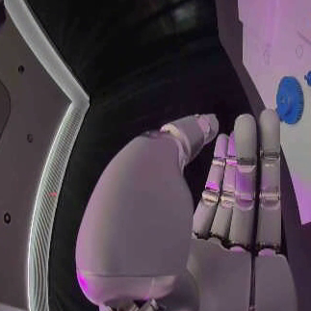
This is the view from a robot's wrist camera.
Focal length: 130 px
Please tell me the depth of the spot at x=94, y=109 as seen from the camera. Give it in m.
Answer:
About 1.548 metres.
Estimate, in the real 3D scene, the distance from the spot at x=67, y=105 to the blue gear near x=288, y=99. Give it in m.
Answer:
About 1.914 metres.
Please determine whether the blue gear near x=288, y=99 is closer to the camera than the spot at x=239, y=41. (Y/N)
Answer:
Y.
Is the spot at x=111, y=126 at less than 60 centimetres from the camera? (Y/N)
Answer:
N.
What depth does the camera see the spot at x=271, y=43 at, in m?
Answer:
About 0.135 metres.
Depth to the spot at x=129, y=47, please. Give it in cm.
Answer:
About 120.0 centimetres.
